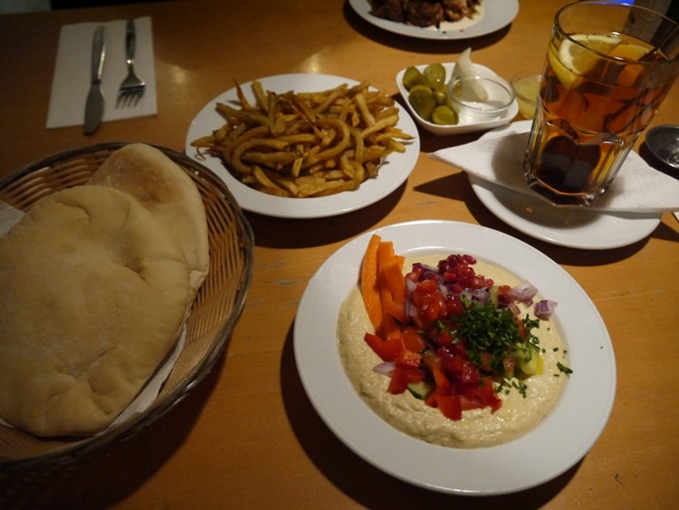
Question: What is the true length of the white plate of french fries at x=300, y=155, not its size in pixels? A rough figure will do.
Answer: 214 mm.

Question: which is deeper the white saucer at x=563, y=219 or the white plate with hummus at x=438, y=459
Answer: The white saucer.

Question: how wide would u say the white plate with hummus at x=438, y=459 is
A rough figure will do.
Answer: 223 mm.

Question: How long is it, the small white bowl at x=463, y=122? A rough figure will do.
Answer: 116 mm.

